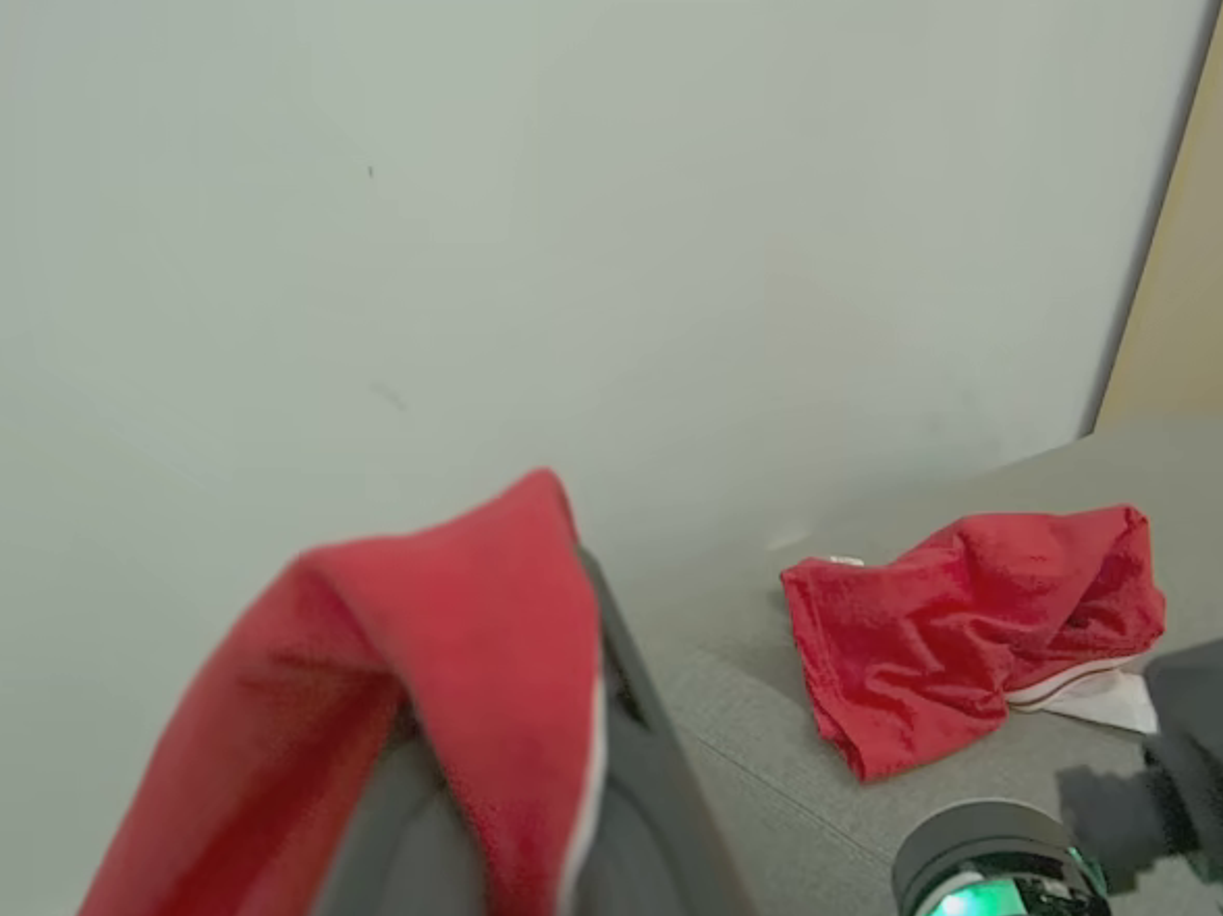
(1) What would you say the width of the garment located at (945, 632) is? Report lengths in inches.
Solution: Roughly 4.6 in
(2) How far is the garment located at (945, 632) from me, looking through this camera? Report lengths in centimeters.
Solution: Roughly 55.0 cm
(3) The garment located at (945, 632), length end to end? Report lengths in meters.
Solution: Roughly 0.193 m
